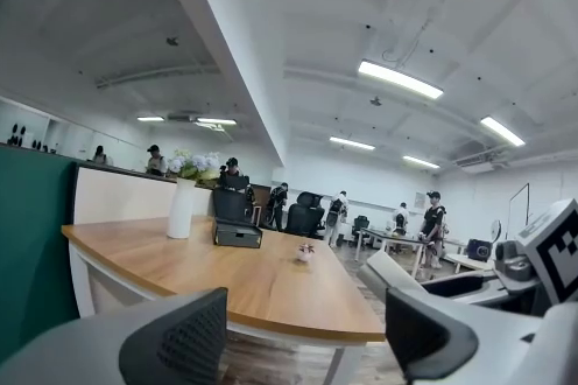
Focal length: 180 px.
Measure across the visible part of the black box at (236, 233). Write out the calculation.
Actual size ~ 20.8 cm
Edge pixels: (212, 231), (262, 237)
Size in pixels = sqrt((262 - 212)**2 + (237 - 231)**2) = 50 px
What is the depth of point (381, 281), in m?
0.16
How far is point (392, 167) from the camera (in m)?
5.30
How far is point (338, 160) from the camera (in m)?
5.36
